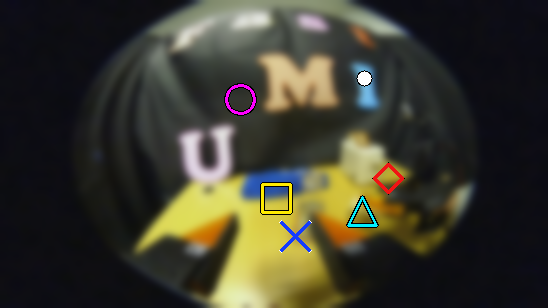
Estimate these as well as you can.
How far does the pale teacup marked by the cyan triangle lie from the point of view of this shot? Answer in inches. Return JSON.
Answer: {"answer_in": 10.2}
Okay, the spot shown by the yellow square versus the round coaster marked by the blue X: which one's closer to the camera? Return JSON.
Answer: {"answer": "round coaster marked by the blue X"}
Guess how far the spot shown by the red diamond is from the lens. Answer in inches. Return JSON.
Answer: {"answer_in": 17.6}
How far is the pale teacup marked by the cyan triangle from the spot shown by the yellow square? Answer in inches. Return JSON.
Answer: {"answer_in": 10.8}
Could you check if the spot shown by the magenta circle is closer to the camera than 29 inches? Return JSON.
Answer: {"answer": true}
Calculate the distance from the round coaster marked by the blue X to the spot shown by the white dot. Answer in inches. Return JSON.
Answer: {"answer_in": 32.0}
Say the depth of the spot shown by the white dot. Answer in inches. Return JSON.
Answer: {"answer_in": 18.9}
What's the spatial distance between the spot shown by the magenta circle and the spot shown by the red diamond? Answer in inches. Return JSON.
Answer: {"answer_in": 29.8}
